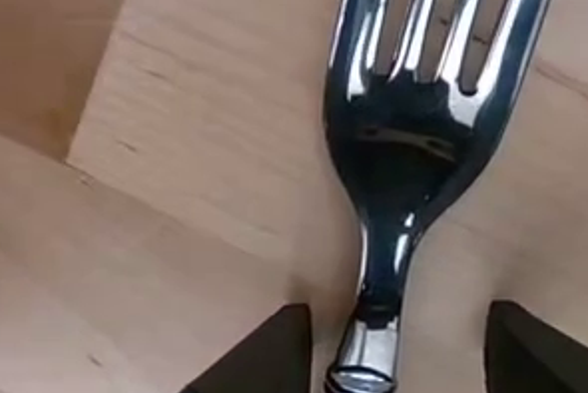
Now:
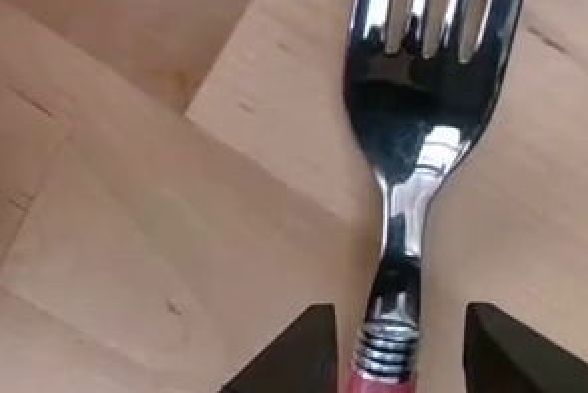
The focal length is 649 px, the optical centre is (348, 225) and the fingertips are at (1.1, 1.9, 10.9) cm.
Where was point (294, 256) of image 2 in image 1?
[212, 299]
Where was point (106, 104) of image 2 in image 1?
out of view
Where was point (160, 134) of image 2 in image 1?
[42, 184]
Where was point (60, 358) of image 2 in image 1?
out of view
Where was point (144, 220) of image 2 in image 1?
[45, 276]
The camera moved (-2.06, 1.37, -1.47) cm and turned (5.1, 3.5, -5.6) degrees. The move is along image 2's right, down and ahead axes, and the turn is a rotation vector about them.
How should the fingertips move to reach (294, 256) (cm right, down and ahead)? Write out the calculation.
Same point in image 1: (212, 299)
Lens distortion: small
With the camera's turn undone = (212, 299) rotated by (-5.1, -3.5, 5.6) degrees = (158, 344)
Shift in x = 158 − 294 = -136 px
Pixels from centre = 158 − 348 = -190 px
Depth = (focal length × move right − pixels from centre × move ahead) ÷ shift = (649 × (-2.06) − (-190) × (-1.47)) ÷ (-136) = (-1336.94 − 279.3) ÷ (-136) = -1616.24 ÷ (-136) = 11.9 cm
Right of the camera = (x − centre x) × depth ÷ focal length = (294 − 348) × 11.9 ÷ 649 = -1.0 cm
Down from the camera = (y − centre y) × depth ÷ focal length = (256 − 225) × 11.9 ÷ 649 = 0.6 cm
Offset = (right, down, depth) − fingertips = (-1.0, 0.6, 11.9) − (1.1, 1.9, 10.9) = (-2.1, -1.3, 1.0) cm
Between the fingers? maybe
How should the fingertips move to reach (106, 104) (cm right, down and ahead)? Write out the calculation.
Same point in image 1: out of view, so can't triangulate
Estimated depth ≈ 11.2 cm
Right of the camera = (x − centre x) × depth ÷ focal length = (106 − 348) × 11.2 ÷ 649 = -4.2 cm
Down from the camera = (y − centre y) × depth ÷ focal length = (104 − 225) × 11.2 ÷ 649 = -2.1 cm
Offset = (right, down, depth) − fingertips = (-4.2, -2.1, 11.2) − (1.1, 1.9, 10.9) = (-5.3, -4.0, 0.3) cm
Between the fingers? no
